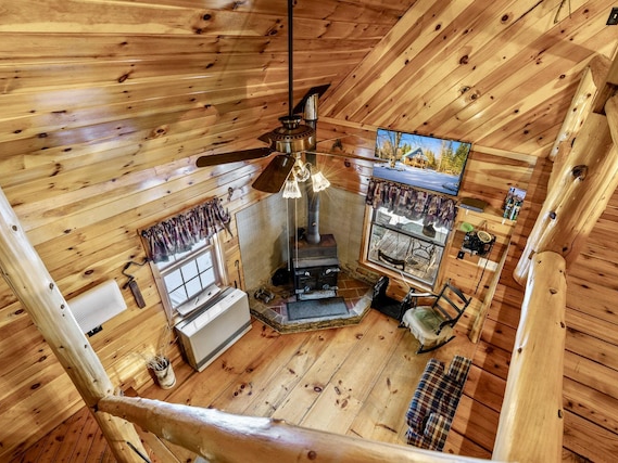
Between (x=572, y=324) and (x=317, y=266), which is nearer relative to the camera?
(x=572, y=324)

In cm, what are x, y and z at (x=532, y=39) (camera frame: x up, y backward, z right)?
(167, -282, 194)

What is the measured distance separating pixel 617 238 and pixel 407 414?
2.34m

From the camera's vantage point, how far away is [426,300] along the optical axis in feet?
16.1

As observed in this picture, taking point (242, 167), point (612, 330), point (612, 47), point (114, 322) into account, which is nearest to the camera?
point (612, 330)

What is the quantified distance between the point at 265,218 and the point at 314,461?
4.40m

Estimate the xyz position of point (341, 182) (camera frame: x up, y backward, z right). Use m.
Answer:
(0.76, -5.03, 0.50)

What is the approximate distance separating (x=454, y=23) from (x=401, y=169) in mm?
1677

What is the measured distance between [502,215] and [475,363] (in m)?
2.87

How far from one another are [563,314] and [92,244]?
346 cm

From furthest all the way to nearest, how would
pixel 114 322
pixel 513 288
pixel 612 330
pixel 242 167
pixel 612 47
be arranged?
pixel 242 167 → pixel 114 322 → pixel 612 47 → pixel 513 288 → pixel 612 330

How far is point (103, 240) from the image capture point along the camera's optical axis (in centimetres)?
310

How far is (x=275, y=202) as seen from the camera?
193 inches

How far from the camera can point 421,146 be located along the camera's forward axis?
12.9ft

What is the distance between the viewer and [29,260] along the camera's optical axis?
166 centimetres

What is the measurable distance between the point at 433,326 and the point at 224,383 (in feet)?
9.27

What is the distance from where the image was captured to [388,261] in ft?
17.1

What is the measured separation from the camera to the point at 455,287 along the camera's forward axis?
14.5ft

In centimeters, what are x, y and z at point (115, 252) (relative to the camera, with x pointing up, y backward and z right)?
(-20, -323, -191)

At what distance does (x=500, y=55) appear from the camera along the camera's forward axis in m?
2.99

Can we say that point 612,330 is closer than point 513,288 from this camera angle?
Yes

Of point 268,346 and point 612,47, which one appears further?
point 268,346

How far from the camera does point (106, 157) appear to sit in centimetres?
264
